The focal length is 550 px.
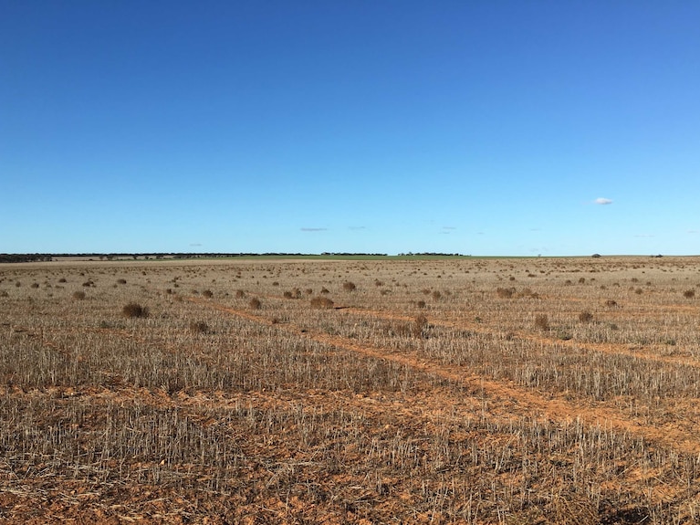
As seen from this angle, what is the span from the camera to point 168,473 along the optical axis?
251 inches

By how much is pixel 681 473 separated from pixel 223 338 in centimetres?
1263

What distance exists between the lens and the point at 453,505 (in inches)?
223

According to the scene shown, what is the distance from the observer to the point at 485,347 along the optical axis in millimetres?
14708

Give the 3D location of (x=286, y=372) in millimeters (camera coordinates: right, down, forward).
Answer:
(-1369, 2379, 11768)

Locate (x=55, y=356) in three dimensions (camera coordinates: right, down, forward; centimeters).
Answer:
(-679, 217, 1274)

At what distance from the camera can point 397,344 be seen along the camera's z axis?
50.8 ft

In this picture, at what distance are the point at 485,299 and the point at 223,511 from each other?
84.0 feet

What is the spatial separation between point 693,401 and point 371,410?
5728 millimetres

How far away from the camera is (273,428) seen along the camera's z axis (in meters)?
8.12

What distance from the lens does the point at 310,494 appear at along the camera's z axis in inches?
235

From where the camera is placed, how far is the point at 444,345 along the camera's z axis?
14896 mm

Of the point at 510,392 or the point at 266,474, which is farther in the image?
the point at 510,392

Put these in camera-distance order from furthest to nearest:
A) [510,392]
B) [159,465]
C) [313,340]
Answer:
[313,340] → [510,392] → [159,465]

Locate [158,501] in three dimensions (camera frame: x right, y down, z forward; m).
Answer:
(-2.01, 2.51, 5.77)

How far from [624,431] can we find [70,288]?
40153 mm

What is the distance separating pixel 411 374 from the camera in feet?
38.6

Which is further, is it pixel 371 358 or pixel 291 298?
pixel 291 298

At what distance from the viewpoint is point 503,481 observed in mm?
6222

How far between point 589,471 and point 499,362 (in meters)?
6.36

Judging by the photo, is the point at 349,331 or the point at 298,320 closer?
the point at 349,331

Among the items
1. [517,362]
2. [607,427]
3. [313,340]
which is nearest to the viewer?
[607,427]

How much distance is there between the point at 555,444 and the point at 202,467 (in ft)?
15.1
